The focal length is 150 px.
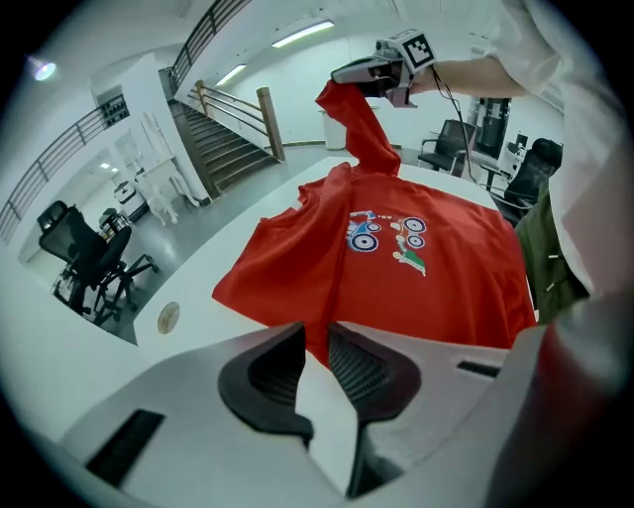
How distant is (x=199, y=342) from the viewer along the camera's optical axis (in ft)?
0.487

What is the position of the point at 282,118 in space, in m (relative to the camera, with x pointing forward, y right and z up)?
(2.961, -0.800, 3.323)

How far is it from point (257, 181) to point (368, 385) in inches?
91.43

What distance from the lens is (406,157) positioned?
215.6 cm

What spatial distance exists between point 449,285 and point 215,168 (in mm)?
2850

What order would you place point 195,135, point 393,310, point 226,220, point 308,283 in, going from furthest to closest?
point 195,135 → point 226,220 → point 308,283 → point 393,310

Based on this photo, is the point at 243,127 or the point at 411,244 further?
the point at 243,127

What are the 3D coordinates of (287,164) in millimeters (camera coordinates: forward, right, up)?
(2285, -456, 1470)

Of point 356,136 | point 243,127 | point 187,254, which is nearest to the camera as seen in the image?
point 356,136

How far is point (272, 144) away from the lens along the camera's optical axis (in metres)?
2.213

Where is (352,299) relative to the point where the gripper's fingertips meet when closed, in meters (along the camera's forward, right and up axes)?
(0.052, 0.034, 0.000)

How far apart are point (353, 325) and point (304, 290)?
0.281 feet

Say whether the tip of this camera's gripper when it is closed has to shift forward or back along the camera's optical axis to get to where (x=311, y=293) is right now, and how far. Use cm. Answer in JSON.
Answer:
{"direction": "forward", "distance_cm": 5.7}

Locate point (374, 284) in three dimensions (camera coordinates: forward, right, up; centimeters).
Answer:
(16.9, 7.2, -3.9)

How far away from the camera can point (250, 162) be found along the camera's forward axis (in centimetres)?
230.5

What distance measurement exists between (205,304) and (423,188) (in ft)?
1.578

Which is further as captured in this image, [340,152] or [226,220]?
[340,152]

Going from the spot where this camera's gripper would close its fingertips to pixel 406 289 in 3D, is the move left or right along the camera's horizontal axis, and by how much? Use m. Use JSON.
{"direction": "right", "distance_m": 0.100}

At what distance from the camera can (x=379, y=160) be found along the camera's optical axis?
1.005 ft

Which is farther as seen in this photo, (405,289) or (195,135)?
(195,135)

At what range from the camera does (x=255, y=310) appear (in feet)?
0.512

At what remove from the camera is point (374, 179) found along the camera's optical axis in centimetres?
32.2

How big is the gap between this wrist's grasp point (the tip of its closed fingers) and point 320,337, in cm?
3.7

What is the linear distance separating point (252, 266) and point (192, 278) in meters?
0.146

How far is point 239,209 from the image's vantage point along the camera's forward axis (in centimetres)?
145.2

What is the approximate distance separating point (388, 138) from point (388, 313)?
3.333m

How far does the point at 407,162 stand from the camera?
2.115 meters
